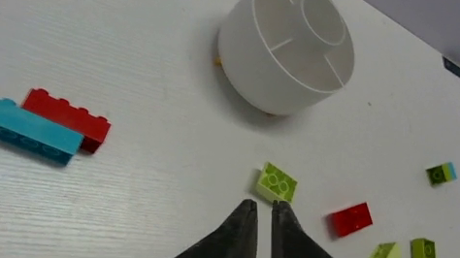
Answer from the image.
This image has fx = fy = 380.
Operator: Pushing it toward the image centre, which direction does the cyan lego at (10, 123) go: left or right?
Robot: right
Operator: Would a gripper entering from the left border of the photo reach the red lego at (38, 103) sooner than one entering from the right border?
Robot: yes
